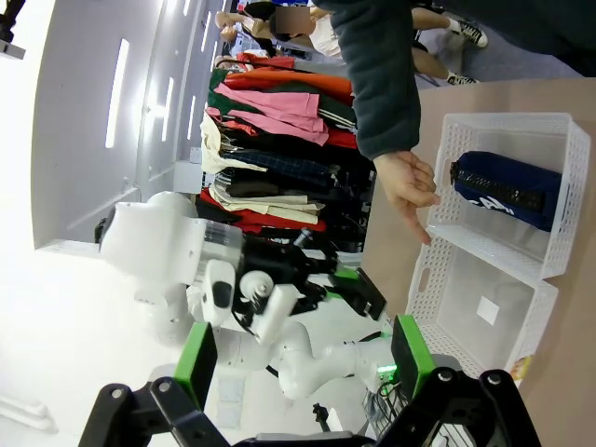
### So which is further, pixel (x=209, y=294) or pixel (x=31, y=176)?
I'd go with pixel (x=31, y=176).

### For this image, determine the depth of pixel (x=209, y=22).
Its depth is about 5.600 meters.

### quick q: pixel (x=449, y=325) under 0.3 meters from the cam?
no

